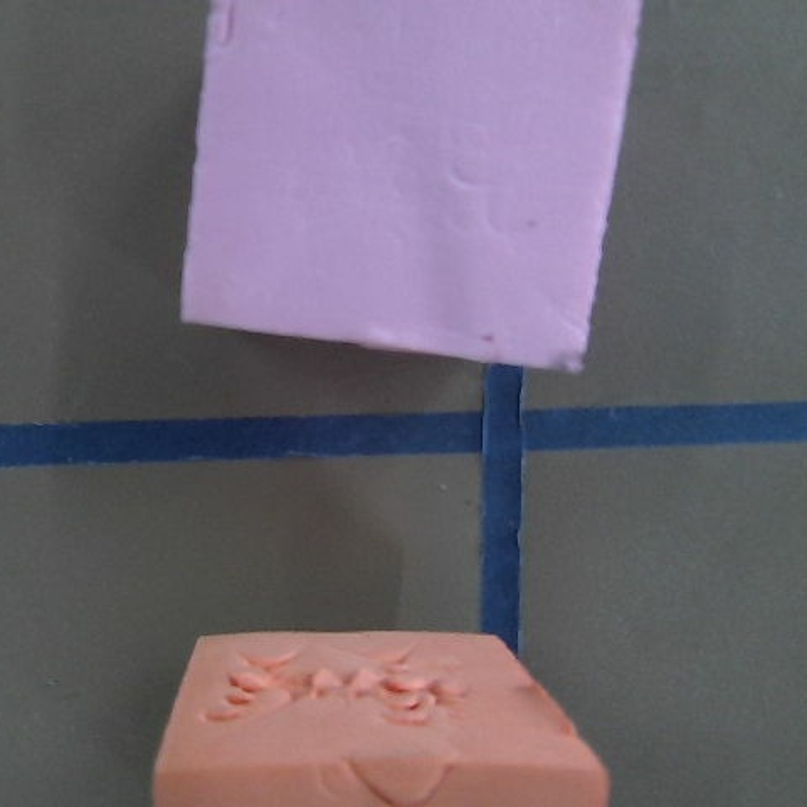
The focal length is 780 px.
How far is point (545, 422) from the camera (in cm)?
18.0
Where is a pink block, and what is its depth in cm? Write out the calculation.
Position in the image: (406, 168)
Endpoints: (198, 144), (610, 185)
Size in pixels = √((610 − 198)² + (185 − 144)²) = 414 px
Physical size ≈ 6.0 cm
Distance from the camera = focal length × physical size ÷ size in pixels = 780 × 6.0 ÷ 414 = 11.3 cm
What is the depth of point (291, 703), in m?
0.117
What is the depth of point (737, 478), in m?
0.185
